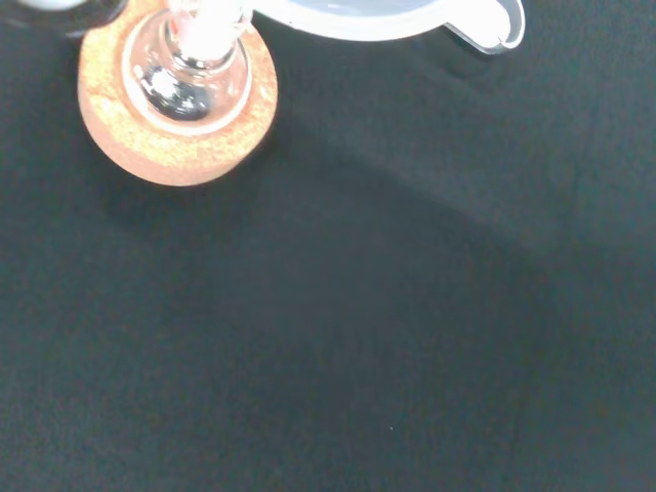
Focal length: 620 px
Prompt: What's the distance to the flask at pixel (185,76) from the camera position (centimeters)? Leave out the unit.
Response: 23.6

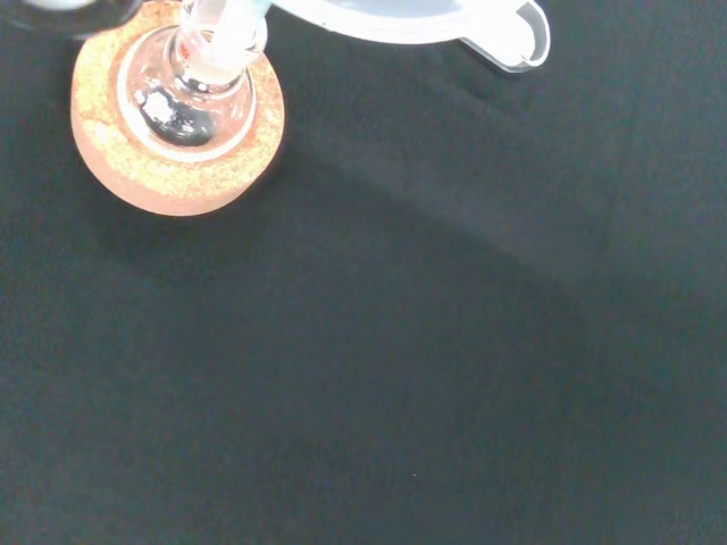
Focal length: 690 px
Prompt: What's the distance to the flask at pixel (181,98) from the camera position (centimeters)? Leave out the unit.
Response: 24.5

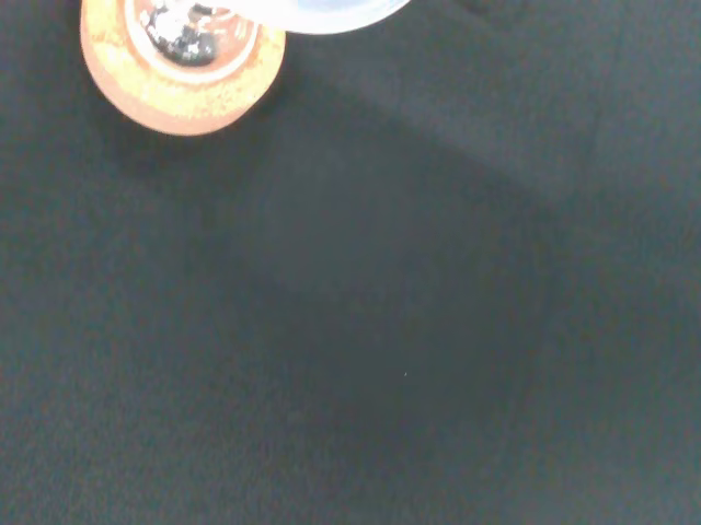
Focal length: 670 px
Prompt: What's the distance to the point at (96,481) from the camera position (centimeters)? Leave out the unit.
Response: 27.2

